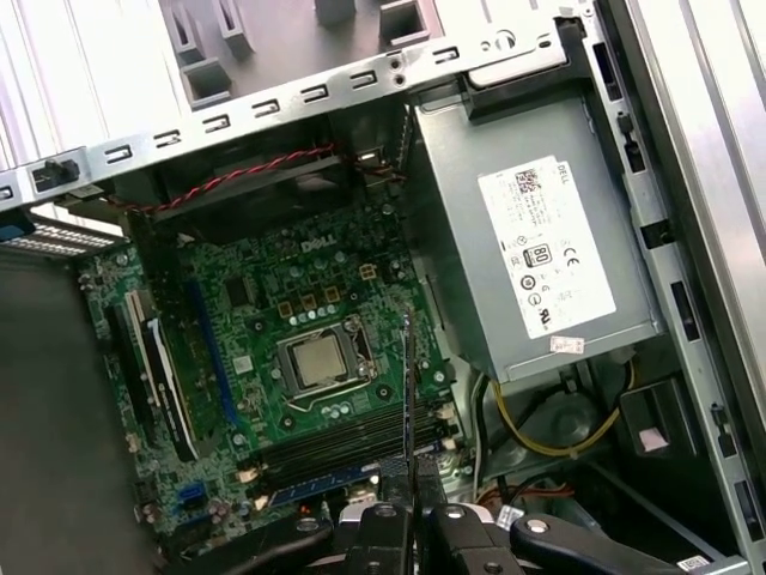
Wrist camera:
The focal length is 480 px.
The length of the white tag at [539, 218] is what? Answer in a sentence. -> That's around 7.7 centimetres.
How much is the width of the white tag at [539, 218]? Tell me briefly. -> Roughly 4.2 centimetres.
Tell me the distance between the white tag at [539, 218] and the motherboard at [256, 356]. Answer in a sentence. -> That's roughly 23.0 centimetres.
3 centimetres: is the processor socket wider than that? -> yes
